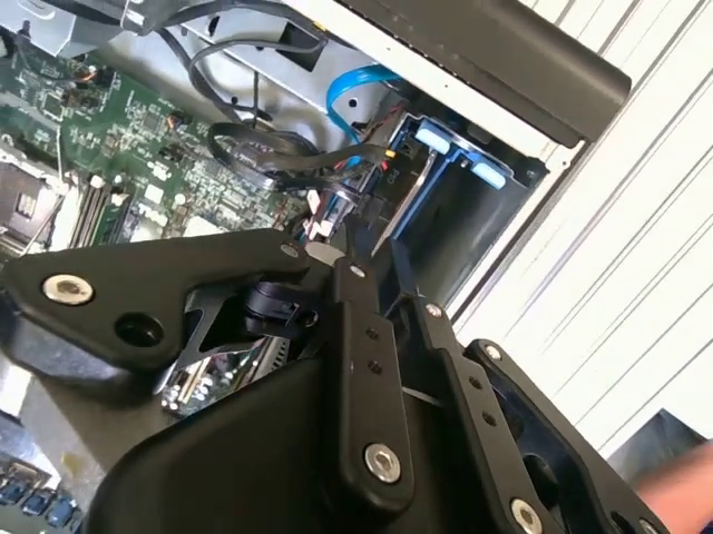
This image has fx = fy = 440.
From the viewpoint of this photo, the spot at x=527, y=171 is 20.5 centimetres away.
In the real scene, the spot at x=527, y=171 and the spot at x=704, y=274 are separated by 27.0 centimetres, point to point.
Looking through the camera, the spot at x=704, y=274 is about 36.5 centimetres away.
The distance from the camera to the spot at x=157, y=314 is 7.5 centimetres.
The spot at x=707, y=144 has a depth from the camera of 32.9 centimetres.
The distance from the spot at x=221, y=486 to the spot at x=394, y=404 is 3.2 centimetres.
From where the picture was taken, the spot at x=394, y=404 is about 7.8 centimetres away.
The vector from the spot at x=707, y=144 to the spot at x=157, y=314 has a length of 40.5 centimetres.
